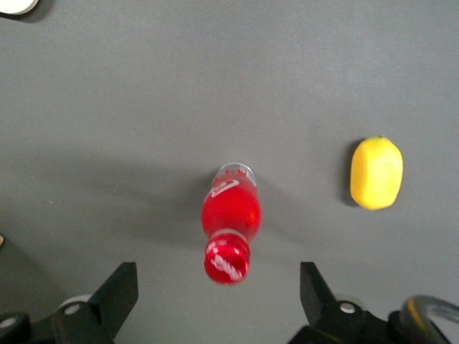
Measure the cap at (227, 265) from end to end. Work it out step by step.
True span ≈ 3.0 cm
Opposite edges: (227, 233), (227, 284)
Span in the image = 284 − 233 = 51 px
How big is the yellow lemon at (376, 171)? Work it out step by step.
True span ≈ 8.2 cm
Opposite edges: (374, 209), (378, 136)
Span in the image = √((378 − 374)² + (209 − 136)²) = 73 px
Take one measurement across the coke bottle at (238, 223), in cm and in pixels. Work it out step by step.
True span ≈ 4.7 cm
Opposite edges: (202, 223), (259, 223)
Span in the image = 259 − 202 = 57 px
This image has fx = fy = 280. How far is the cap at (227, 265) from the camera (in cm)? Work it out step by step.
Distance = focal length × true span / span in the image = 280 × 3.0 / 51 = 16.5 cm
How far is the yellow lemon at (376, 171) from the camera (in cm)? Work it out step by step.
Distance = focal length × true span / span in the image = 280 × 8.2 / 73 = 31.5 cm
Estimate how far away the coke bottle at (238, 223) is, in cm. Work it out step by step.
Distance = focal length × true span / span in the image = 280 × 4.7 / 57 = 23.1 cm
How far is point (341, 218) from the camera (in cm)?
34.9
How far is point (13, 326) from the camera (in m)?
0.088
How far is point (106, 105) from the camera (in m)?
0.322
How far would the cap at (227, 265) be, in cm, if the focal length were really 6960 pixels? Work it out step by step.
Distance = focal length × true span / span in the image = 6960 × 3.0 / 51 = 409.4 cm
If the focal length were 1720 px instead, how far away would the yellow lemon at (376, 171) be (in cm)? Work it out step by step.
Distance = focal length × true span / span in the image = 1720 × 8.2 / 73 = 193.2 cm
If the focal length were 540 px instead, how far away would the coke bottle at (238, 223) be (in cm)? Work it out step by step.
Distance = focal length × true span / span in the image = 540 × 4.7 / 57 = 44.5 cm
